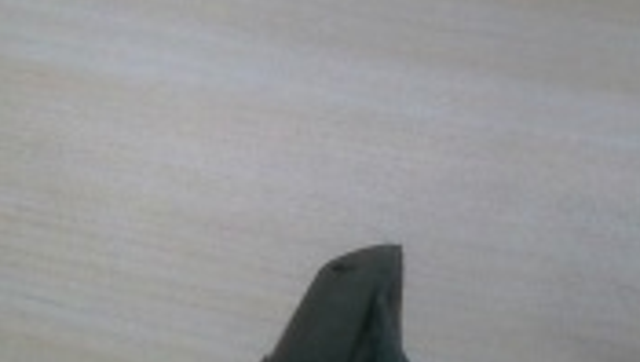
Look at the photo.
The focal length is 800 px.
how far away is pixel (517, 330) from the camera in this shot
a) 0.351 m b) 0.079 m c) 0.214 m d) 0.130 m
d

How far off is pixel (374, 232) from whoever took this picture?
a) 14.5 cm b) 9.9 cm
a

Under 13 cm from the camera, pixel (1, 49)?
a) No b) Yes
a

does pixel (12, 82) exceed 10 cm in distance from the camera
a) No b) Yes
b

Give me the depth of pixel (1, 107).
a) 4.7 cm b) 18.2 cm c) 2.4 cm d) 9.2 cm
b

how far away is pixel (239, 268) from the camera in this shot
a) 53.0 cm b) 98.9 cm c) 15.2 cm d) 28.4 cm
c

